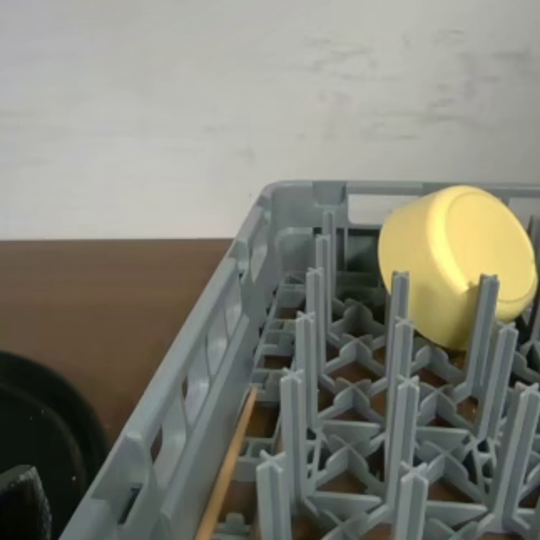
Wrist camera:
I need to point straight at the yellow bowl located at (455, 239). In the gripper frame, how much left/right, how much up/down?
10.1 centimeters to the right and 4.1 centimeters down
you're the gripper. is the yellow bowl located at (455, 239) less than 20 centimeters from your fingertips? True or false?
false
